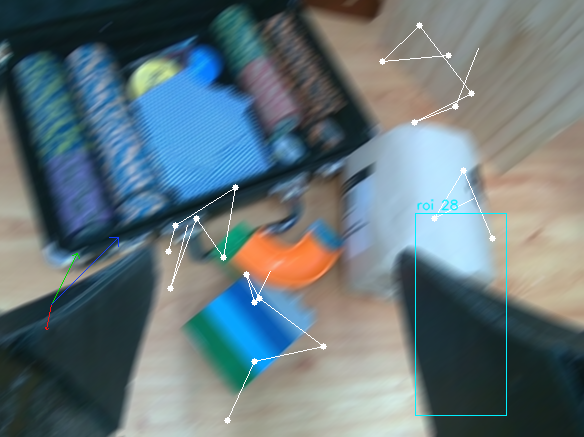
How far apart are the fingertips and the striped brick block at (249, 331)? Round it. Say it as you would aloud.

Seven inches.

